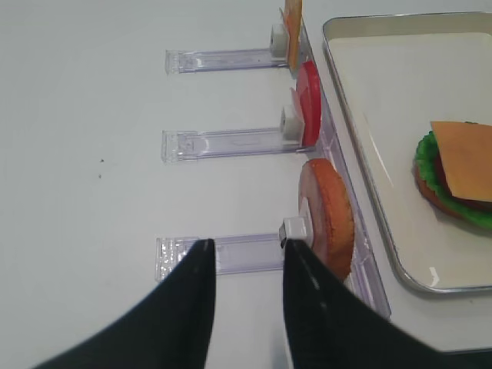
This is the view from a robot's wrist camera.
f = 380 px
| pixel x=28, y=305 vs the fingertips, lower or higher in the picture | Lower. |
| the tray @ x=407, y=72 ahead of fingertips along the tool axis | 37.5 centimeters. |
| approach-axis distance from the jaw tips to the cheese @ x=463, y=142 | 22.3 centimeters. |
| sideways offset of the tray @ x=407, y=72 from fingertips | Right 20.1 centimeters. |
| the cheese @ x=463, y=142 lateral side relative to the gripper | Right. |
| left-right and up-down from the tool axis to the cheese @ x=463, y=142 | Right 19.7 centimeters; down 3.4 centimeters. |
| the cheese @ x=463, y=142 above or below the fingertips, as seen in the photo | Above. |
